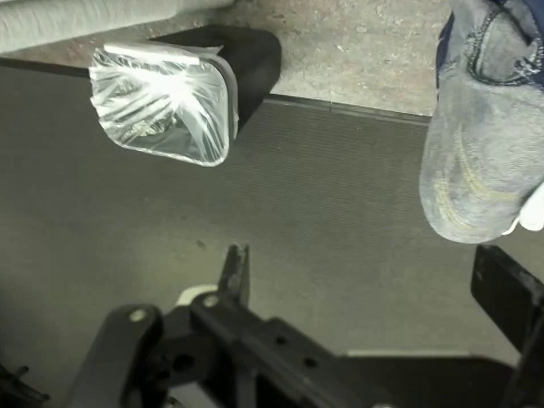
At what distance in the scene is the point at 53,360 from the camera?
342.7 cm

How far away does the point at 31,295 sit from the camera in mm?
2964

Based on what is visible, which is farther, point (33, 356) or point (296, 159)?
point (33, 356)

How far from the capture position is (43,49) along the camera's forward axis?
69.24 inches

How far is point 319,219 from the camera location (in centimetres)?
169.1

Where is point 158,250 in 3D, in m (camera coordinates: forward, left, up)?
(2.185, 0.593, -0.245)

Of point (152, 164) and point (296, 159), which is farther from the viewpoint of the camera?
point (152, 164)

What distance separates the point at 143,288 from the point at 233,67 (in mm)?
1736

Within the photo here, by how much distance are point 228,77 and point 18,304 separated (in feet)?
9.66

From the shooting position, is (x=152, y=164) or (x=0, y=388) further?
(x=0, y=388)

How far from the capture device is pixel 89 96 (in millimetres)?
1797

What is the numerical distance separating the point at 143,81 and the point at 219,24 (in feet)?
1.45

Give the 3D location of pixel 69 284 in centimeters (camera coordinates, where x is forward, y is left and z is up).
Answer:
(269.6, 130.1, -52.0)

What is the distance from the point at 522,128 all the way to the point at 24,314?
3611 millimetres

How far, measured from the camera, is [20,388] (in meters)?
3.82

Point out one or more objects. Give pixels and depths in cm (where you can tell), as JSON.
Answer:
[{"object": "clear plastic liner", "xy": [164, 107]}, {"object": "grey curtain", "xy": [27, 29], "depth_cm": 64.8}]

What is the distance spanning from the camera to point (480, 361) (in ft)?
0.30

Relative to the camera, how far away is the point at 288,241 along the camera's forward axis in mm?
1820
